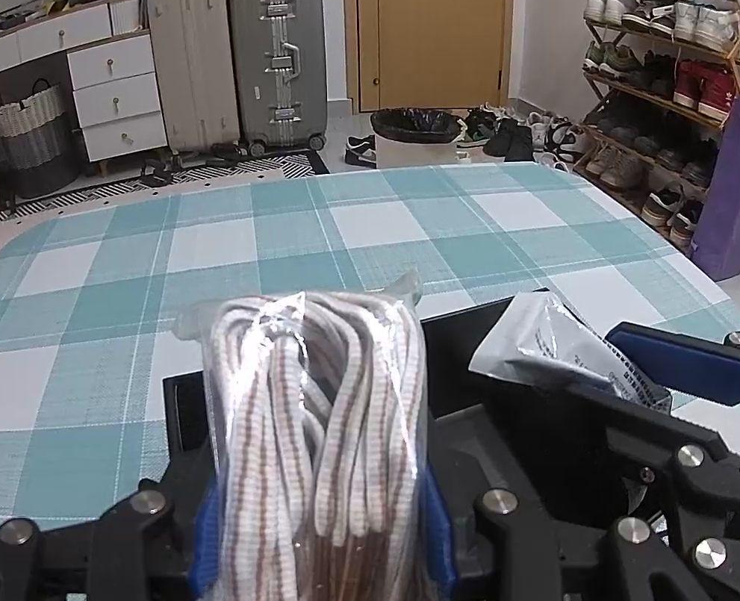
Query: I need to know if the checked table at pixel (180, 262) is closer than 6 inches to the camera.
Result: no
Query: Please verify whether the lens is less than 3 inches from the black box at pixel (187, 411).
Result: no
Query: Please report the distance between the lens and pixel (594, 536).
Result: 2.9 inches
